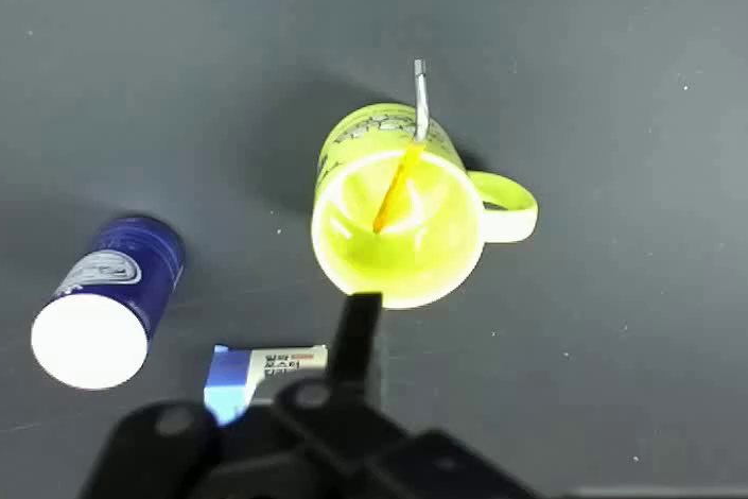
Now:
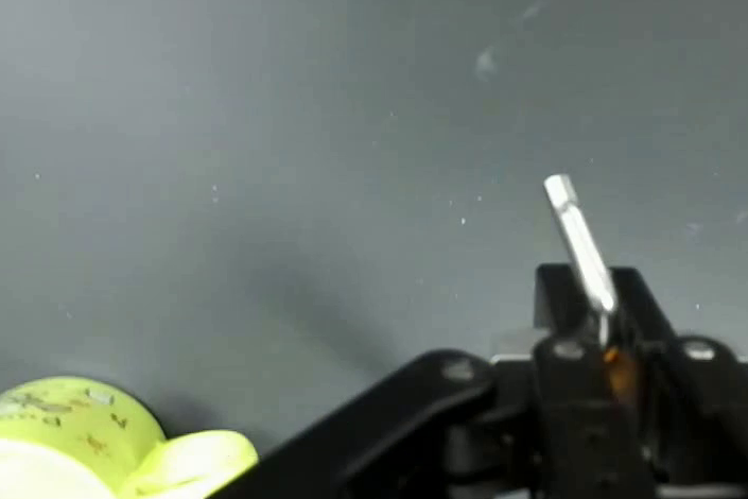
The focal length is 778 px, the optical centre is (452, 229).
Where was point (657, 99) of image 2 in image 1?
out of view
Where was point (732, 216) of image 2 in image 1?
out of view
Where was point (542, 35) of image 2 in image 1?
out of view
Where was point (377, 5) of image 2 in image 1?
out of view
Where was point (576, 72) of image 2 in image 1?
out of view
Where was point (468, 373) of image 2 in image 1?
on the gripper
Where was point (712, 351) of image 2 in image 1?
on the gripper
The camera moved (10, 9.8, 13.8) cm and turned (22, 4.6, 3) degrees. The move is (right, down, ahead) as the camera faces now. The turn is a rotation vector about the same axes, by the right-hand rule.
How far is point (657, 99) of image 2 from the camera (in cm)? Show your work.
In image 1: out of view, so can't triangulate
Depth ≈ 37.2 cm
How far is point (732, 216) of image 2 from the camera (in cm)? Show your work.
In image 1: out of view, so can't triangulate
Depth ≈ 38.2 cm
